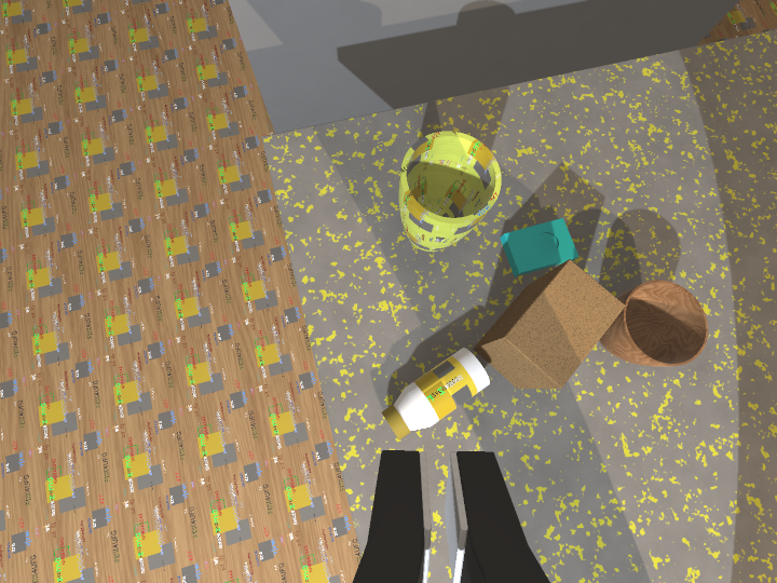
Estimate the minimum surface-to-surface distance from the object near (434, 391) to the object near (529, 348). 0.013 metres
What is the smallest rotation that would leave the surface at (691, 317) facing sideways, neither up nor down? 3 deg
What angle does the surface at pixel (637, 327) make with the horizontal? 0 deg
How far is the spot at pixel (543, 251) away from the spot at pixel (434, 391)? 0.194 metres
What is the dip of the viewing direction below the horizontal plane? 76 deg
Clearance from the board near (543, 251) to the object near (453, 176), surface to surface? 0.046 metres
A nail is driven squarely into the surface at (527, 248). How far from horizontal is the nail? 90 deg
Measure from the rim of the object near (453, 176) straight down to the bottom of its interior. 0.109 metres
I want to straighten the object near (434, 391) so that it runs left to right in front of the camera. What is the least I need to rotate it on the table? 34 deg
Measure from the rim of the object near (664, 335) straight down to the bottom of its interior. 0.064 metres
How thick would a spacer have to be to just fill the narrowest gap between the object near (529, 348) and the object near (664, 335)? 0.016 metres
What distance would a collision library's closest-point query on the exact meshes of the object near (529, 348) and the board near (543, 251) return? 0.013 metres
